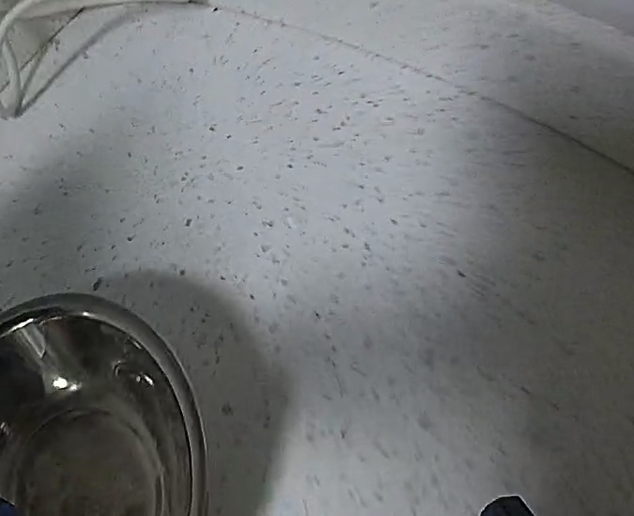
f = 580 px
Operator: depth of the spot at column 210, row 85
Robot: ~25.8cm
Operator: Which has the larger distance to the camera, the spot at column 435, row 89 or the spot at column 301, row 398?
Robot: the spot at column 435, row 89
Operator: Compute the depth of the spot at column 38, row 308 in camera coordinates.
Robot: ~17.3cm
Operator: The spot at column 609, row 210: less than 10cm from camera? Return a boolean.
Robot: false
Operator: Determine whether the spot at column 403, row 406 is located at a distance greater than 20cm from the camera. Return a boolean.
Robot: false
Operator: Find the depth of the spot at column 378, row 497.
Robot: ~15.4cm
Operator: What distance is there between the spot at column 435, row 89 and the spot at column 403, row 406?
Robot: ~12.7cm
